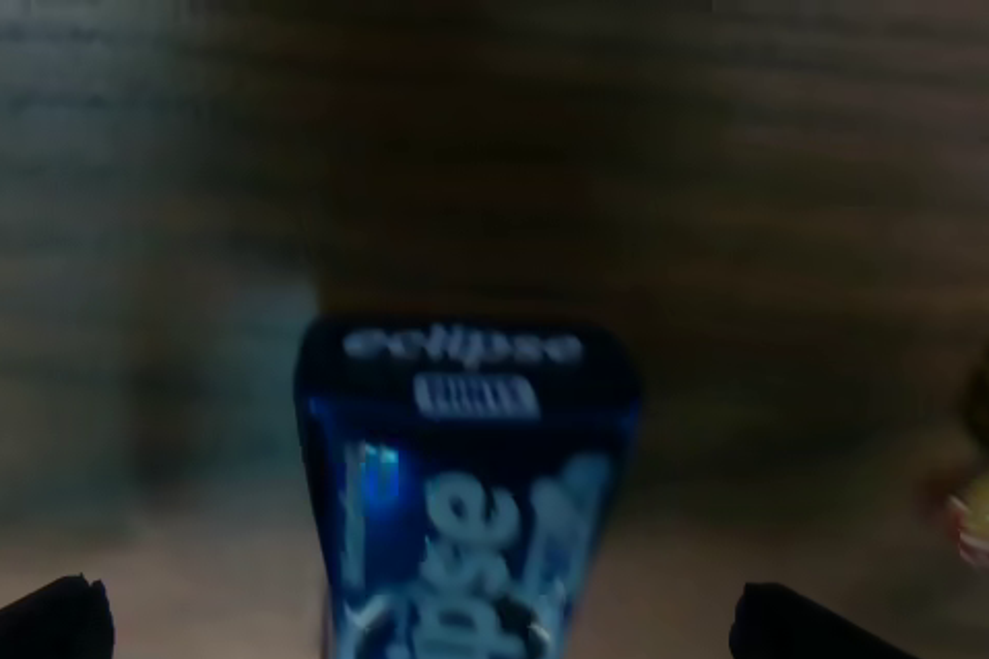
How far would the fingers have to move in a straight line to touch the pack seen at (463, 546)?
2.2 cm.

